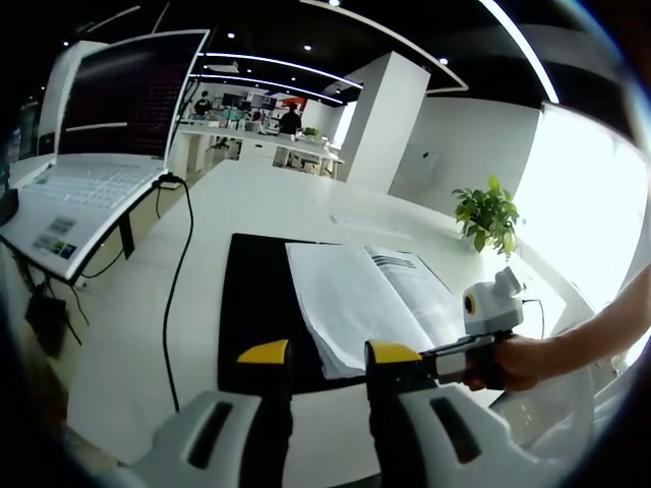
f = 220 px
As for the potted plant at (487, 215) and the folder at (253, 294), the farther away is the potted plant.
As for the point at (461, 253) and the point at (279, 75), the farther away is the point at (279, 75).
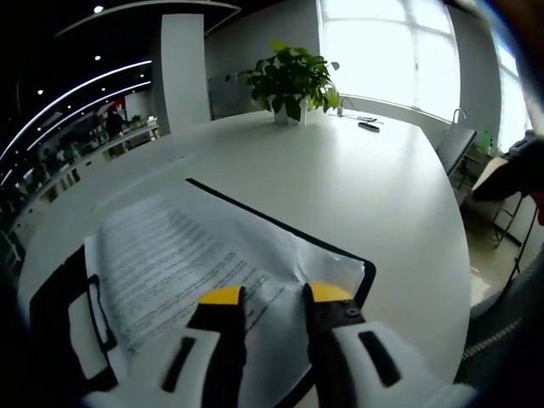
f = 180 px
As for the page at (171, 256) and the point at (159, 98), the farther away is the point at (159, 98).
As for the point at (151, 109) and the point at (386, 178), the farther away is the point at (151, 109).
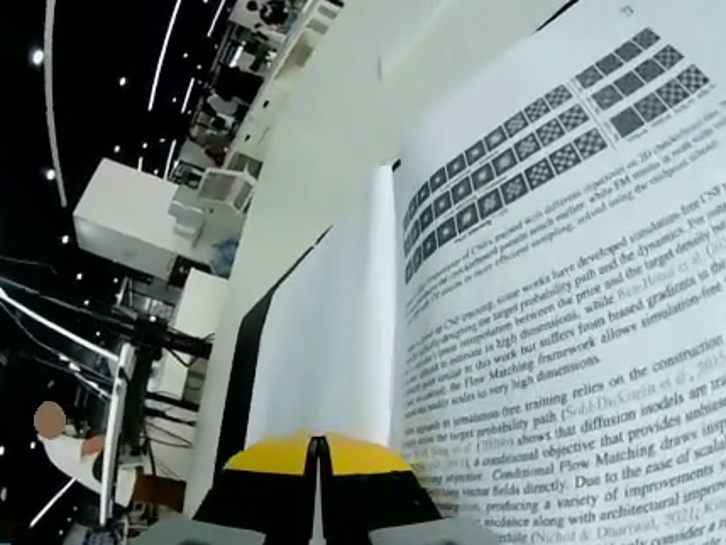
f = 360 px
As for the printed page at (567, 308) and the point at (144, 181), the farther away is the point at (144, 181).
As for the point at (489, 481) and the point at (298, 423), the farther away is the point at (298, 423).
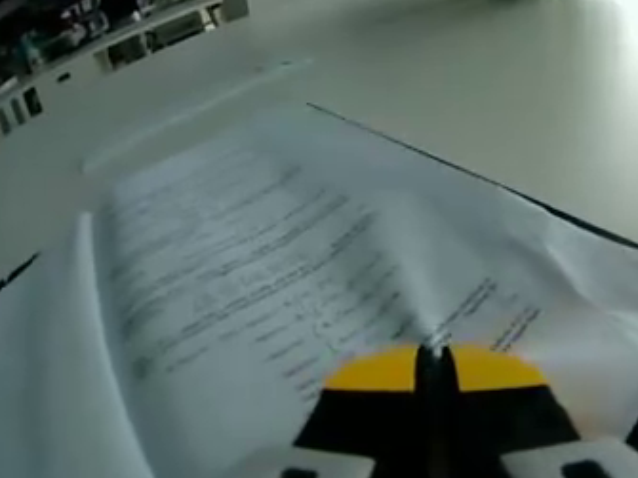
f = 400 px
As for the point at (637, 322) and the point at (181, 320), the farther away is the point at (181, 320).
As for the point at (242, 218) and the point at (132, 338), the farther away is the point at (242, 218).
